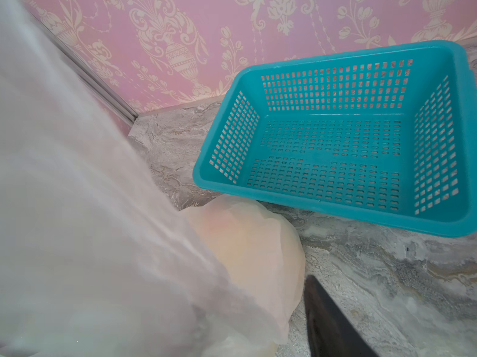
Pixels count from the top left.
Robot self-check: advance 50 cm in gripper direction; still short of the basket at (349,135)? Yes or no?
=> no
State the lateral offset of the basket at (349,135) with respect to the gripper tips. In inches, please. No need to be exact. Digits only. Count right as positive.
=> 8
